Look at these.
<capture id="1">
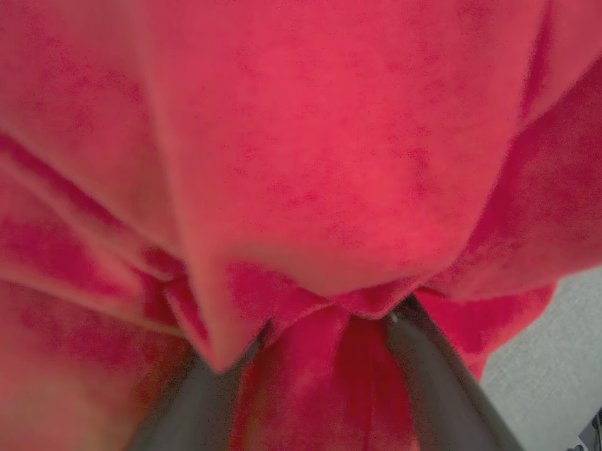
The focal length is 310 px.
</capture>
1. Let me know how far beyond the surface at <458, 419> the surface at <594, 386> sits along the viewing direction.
10.1 centimeters
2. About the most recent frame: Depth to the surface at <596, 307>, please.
14.3 centimeters
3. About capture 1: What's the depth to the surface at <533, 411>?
14.6 centimeters
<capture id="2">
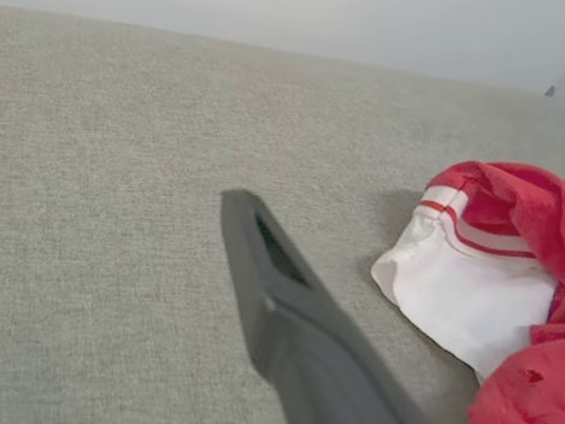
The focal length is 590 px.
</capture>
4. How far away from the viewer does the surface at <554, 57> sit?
85.3 centimeters
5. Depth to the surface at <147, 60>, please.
37.8 centimeters
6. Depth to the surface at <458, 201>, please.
33.4 centimeters
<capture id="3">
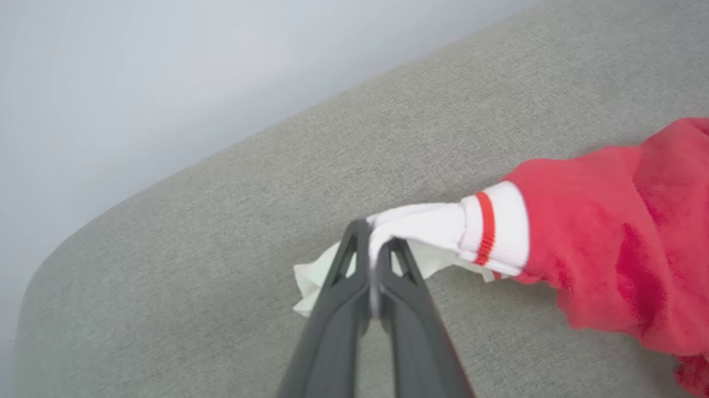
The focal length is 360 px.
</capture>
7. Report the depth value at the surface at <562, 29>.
31.6 centimeters
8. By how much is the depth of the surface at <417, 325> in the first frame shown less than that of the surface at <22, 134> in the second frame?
22.0 centimeters
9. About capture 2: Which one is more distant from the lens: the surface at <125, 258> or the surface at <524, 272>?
the surface at <524, 272>
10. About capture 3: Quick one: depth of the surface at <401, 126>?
30.6 centimeters
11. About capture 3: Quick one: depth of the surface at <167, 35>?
36.3 centimeters
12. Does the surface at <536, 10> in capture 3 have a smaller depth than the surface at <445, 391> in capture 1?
no
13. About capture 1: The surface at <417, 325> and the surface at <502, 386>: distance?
10.7 centimeters
